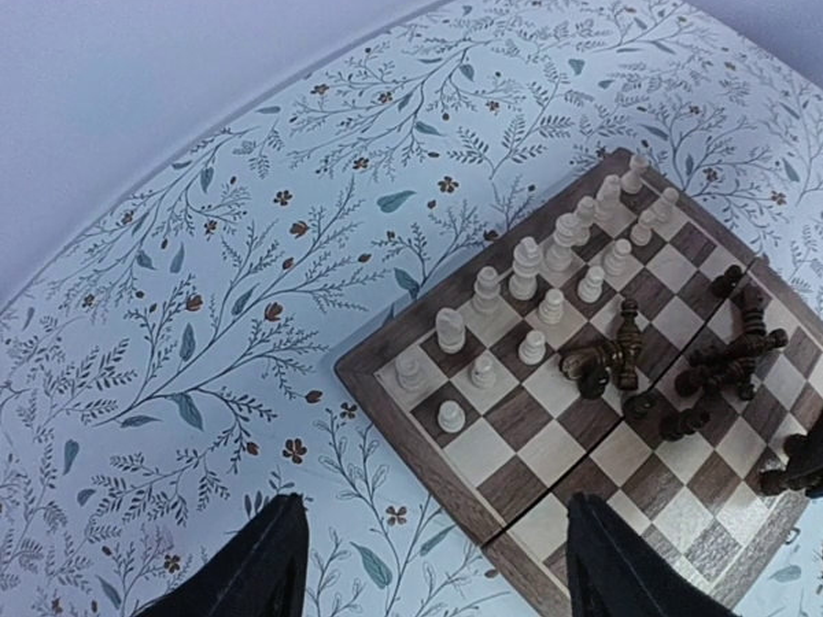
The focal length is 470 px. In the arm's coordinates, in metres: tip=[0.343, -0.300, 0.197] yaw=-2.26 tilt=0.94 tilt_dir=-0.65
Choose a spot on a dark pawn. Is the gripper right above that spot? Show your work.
Dark pawn: pixel (690, 420)
Spot straight below the gripper: (453, 517)
Error right in the image ~ 0.130 m
Error up in the image ~ 0.040 m
Image right, in the arm's axes = (cos(yaw), sin(yaw)) = (cos(-2.26), sin(-2.26)) = (-0.636, -0.772)
Image up, in the arm's axes = (-sin(yaw), cos(yaw)) = (0.772, -0.636)
Move = error right * image right + error up * image up = 0.130 * (-0.636, -0.772) + 0.040 * (0.772, -0.636) = (-0.052, -0.126) m
Goal = tip + move = (0.343, -0.300) + (-0.052, -0.126) = (0.291, -0.426) m
Distance to move = sqrt((-0.052)**2 + (-0.126)**2) = 0.136 m
Lined up (within 0.02 m)? 0.136 >= 0.02, so no
